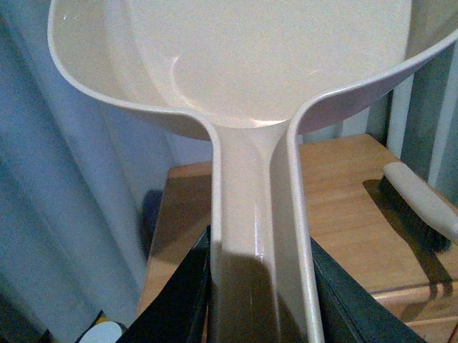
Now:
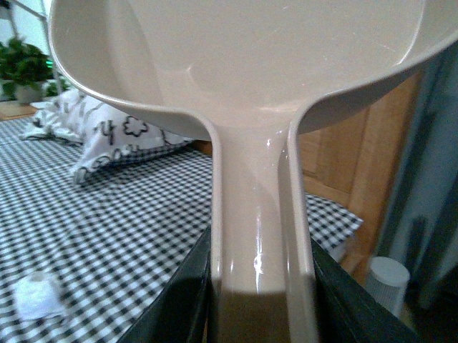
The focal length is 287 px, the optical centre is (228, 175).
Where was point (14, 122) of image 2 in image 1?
out of view
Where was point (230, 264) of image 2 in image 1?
moved
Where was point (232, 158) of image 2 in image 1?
moved
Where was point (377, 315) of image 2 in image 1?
on the gripper
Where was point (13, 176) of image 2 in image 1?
out of view
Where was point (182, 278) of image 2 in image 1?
on the gripper
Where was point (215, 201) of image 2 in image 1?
moved
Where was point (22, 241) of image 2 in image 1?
out of view
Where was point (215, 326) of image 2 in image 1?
on the gripper
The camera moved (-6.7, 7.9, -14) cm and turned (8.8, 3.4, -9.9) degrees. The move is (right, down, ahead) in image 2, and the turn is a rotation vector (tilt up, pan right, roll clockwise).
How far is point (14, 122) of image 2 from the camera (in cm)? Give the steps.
In image 1: out of view, so can't triangulate
Estimated depth ≈ 124.3 cm
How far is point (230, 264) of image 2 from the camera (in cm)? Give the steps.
In image 1: it moved, so can't triangulate
Estimated depth ≈ 8.5 cm
